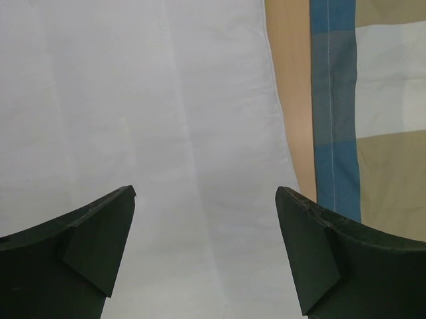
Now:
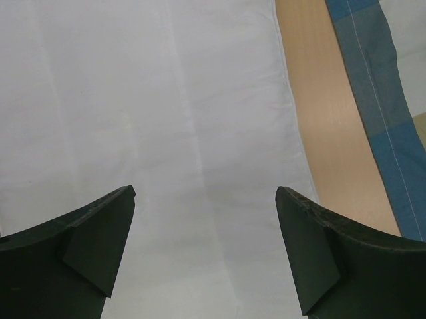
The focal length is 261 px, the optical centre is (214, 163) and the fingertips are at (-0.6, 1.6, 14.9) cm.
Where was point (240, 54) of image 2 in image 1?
[233, 66]
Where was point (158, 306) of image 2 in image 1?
[149, 306]
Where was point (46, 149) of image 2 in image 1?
[44, 150]
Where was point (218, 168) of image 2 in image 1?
[211, 172]
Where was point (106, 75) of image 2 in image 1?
[104, 82]
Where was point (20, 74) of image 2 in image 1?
[21, 78]
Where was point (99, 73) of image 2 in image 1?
[98, 79]
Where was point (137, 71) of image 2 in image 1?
[135, 79]
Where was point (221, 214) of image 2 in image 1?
[214, 217]
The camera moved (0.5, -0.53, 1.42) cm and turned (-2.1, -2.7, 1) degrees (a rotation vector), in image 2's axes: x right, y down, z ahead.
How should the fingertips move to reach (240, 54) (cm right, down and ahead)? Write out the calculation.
In image 1: (233, 66)
Lens distortion: small
With the camera's turn undone = (233, 66) rotated by (2.1, 2.7, -1) degrees = (244, 54)
Parallax in x = 244 − 240 = 4 px, too small to triangulate
Depth by eye ≈ 24.5 cm
Right of the camera = (x − centre x) × depth ÷ focal length = (240 − 214) × 24.5 ÷ 261 = 2.4 cm
Down from the camera = (y − centre y) × depth ÷ focal length = (54 − 163) × 24.5 ÷ 261 = -10.2 cm
From the fingertips = (right, down, depth) − fingertips = (2.4, -10.2, 24.5) − (-0.6, 1.6, 14.9) = (3.0, -11.8, 9.6) cm
Would the fingertips close on that exact spot? no
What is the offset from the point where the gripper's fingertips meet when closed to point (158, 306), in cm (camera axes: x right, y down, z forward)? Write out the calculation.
In image 1: (149, 306)
Lens distortion: small
With the camera's turn undone = (149, 306) rotated by (2.1, 2.7, -1) degrees = (165, 293)
Parallax in y = 293 − 306 = -13 px
Pixels from centre = 293 − 163 = 130 px
Depth = (focal length × move down − pixels from centre × move ahead) ÷ parallax = (261 × (-0.53) − 130 × 1.42) ÷ (-13) = (-138.33 − 184.6) ÷ (-13) = -322.93 ÷ (-13) = 24.8 cm
Right of the camera ≈ -5.5 cm
Down from the camera ≈ 13.7 cm
From the fingertips = (right, down, depth) − fingertips = (-5.5, 13.7, 24.8) − (-0.6, 1.6, 14.9) = (-4.9, 12.1, 9.9) cm
Would the fingertips close on that exact spot? no
